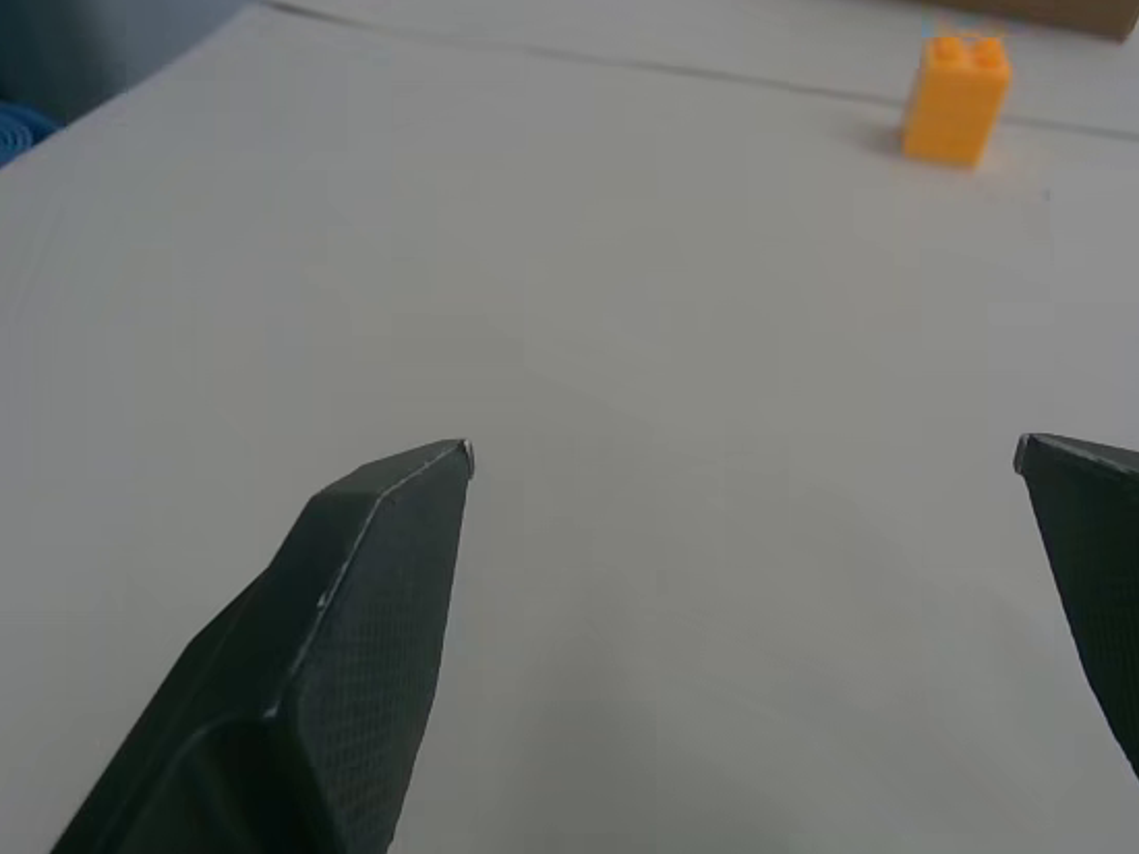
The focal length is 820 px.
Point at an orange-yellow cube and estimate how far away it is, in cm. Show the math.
Pixel: (957, 102)
Endpoints: (914, 87), (1000, 110)
Size in the image = √((1000 - 914)² + (110 - 87)²) = 89 px
Physical size ≈ 3.3 cm
Distance from the camera = focal length · physical size / size in the image = 820 · 3.3 / 89 = 30.4 cm
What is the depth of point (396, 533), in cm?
7.5
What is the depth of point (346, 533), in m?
0.068
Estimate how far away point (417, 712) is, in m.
0.077
